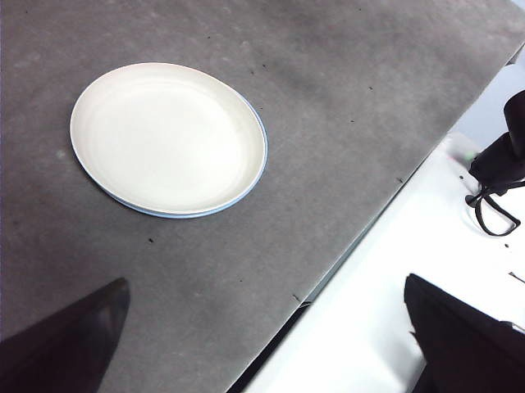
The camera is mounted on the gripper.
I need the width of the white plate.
about 21 cm

